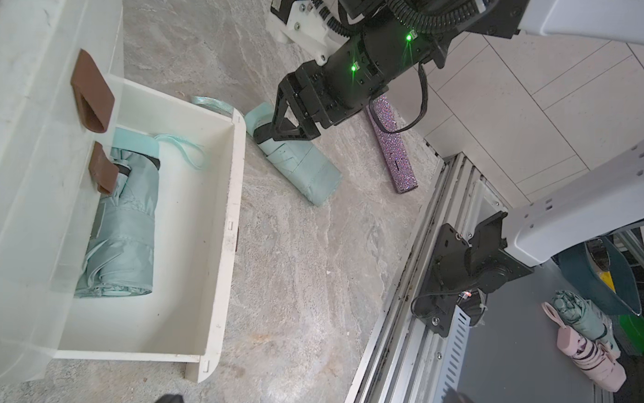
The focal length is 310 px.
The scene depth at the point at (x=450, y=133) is 73.1 cm.
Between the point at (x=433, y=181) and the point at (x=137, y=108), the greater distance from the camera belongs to the point at (x=433, y=181).
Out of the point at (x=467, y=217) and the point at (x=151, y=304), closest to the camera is the point at (x=151, y=304).
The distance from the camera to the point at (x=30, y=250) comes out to 12.7 cm.
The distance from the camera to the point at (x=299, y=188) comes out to 44.7 cm.
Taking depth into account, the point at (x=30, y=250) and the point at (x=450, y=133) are 75.2 cm apart.
